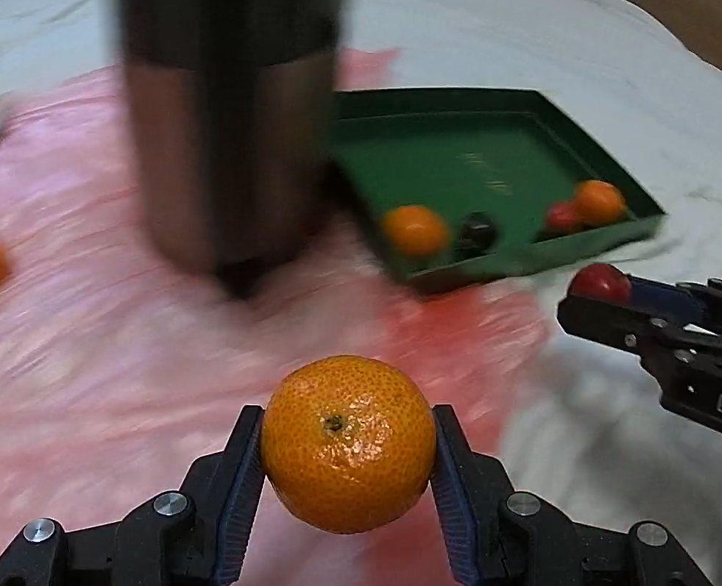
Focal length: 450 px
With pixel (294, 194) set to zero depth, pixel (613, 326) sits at -10.1 centimetres.
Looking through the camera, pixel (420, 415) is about 10.2 centimetres away.
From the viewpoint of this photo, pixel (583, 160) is 43.8 centimetres away.
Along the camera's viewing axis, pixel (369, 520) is 9.1 centimetres out.
